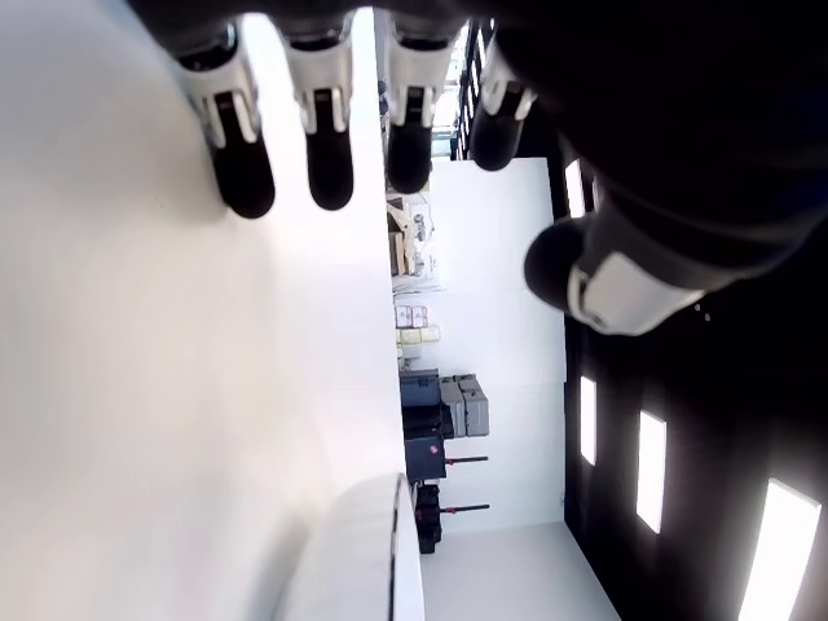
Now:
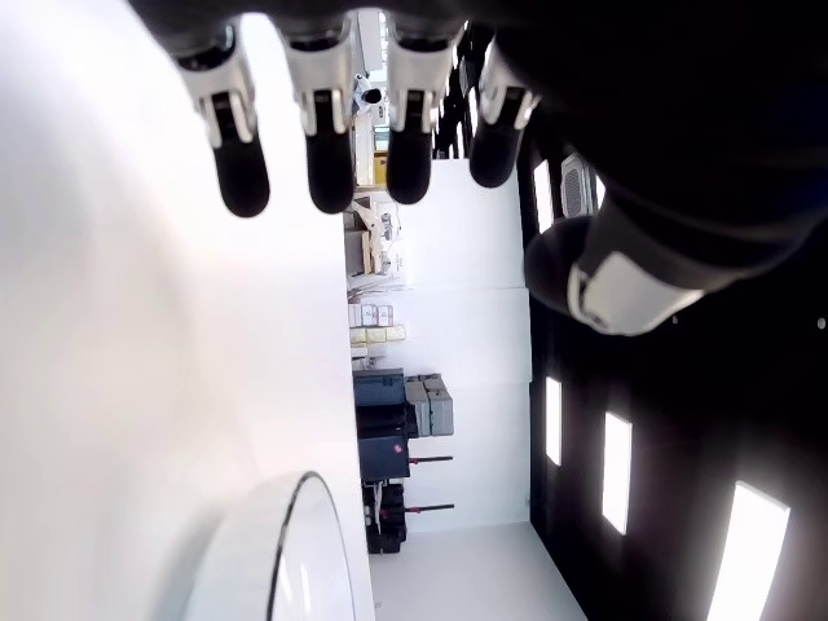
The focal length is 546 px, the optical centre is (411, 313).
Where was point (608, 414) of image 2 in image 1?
[643, 413]
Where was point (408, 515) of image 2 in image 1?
[443, 516]
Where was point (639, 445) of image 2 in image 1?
[673, 444]
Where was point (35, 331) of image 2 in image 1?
[126, 320]
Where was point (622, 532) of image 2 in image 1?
[657, 531]
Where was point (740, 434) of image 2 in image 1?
[773, 431]
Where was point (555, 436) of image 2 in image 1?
[590, 435]
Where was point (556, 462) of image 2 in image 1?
[591, 461]
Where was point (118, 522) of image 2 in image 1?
[211, 534]
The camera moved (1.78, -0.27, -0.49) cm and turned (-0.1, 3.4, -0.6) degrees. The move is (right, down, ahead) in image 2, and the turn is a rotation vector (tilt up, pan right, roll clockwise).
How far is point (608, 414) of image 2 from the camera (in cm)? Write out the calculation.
Match in image 1: (643, 413)
Lens distortion: too large to triangulate
Depth ≈ 318.2 cm
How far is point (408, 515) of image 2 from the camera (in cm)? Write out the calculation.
Match in image 1: (443, 516)
Lens distortion: too large to triangulate
Depth ≈ 420.6 cm
